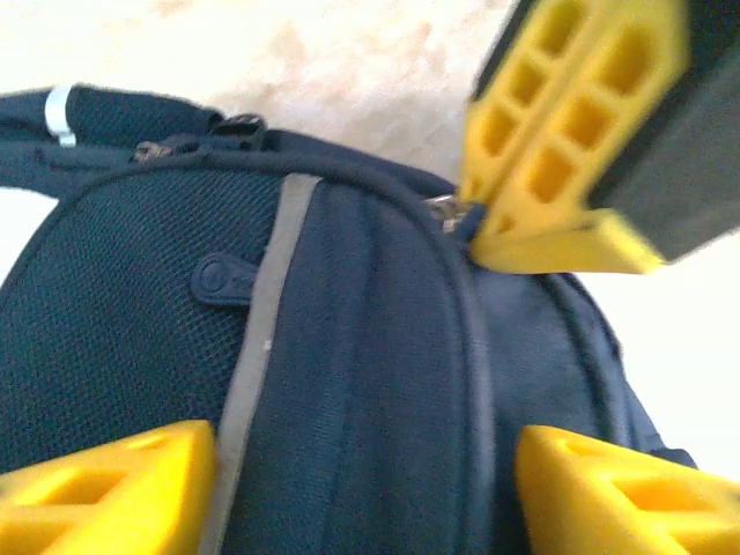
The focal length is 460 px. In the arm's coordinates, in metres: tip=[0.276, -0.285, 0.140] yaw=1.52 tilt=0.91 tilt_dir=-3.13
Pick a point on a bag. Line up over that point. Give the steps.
Bag: at (391, 364)
Going straight down, the gripper lands at: (366, 447)
Error right in the image ≈ 0.005 m
Error up in the image ≈ 0.016 m
Image right, in the arm's axes = (cos(yaw), sin(yaw)) = (cos(1.52), sin(1.52)) = (0.051, 0.999)
Image up, in the arm's axes = (-sin(yaw), cos(yaw)) = (-0.999, 0.051)
Move = error right × image right + error up × image up = 0.005 × (0.051, 0.999) + 0.016 × (-0.999, 0.051) = (-0.016, 0.006) m
Goal = tip + move = (0.276, -0.285) + (-0.016, 0.006) = (0.260, -0.279) m
Length of the move = √((-0.016)² + 0.006²) = 0.017 m
Lined up to begin with (within 0.02 m)? 0.017 < 0.02, so yes
